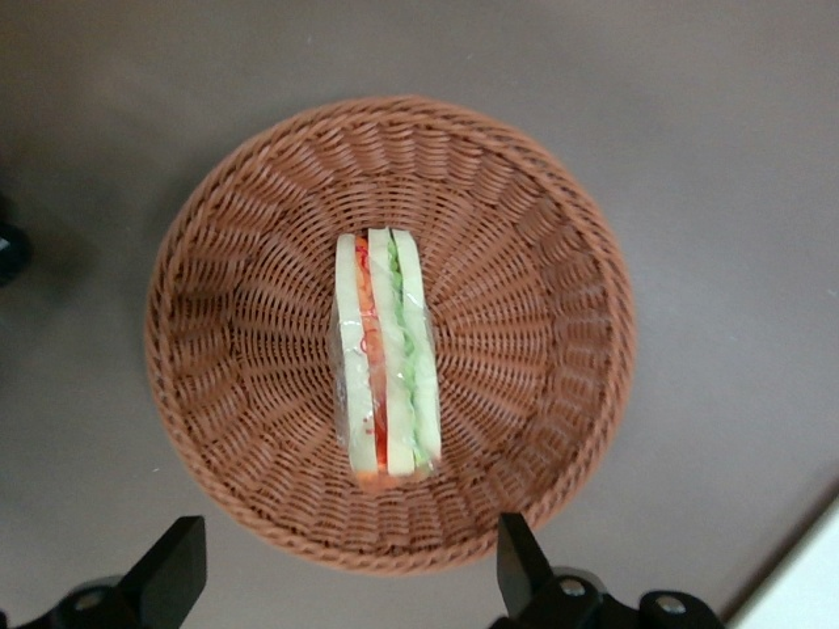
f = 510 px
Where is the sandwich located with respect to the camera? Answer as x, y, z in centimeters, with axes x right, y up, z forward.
(-1.7, -3.3, 25.7)
